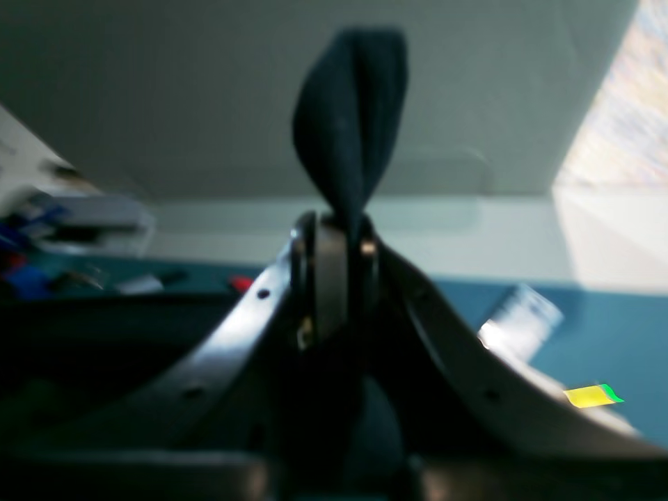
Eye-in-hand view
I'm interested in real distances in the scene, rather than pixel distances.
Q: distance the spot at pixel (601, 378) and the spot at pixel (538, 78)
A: Approximately 0.337 meters
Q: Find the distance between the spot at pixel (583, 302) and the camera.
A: Approximately 0.467 meters
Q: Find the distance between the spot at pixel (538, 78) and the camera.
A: Approximately 0.376 meters
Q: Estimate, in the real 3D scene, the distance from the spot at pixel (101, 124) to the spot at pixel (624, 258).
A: Approximately 0.700 meters
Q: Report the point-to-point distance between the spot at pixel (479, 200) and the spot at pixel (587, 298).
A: Approximately 0.190 meters
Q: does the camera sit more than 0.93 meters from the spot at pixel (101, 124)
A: No
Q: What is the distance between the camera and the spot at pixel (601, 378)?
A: Approximately 0.423 meters
